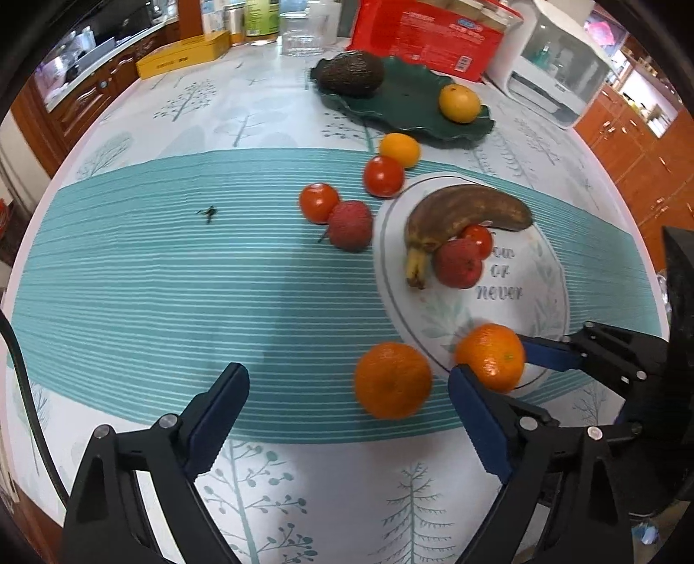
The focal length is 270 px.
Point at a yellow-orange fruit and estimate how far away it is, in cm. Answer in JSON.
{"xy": [458, 103], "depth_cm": 23.1}
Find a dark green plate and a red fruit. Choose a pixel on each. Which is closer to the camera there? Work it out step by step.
Dark green plate: at (412, 109), depth ≈ 25.6 cm
Red fruit: at (350, 226), depth ≈ 15.5 cm
Comparison: 15.5 < 25.6
Answer: red fruit
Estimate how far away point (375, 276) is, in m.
0.173
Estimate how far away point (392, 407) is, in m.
0.116
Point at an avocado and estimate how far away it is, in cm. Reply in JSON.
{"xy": [351, 74], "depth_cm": 21.7}
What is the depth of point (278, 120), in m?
0.226
